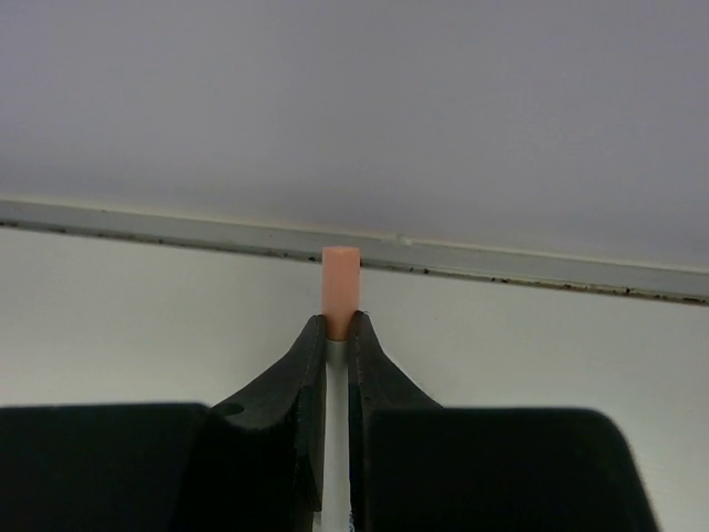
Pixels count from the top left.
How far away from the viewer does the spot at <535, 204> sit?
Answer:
0.330 m
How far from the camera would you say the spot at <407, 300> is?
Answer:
0.350 m
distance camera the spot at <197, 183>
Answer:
0.371 m
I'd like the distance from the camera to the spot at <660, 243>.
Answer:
0.343 m
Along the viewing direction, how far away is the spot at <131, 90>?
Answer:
0.297 m
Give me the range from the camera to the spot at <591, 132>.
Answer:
0.269 m
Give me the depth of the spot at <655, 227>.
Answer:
0.331 m
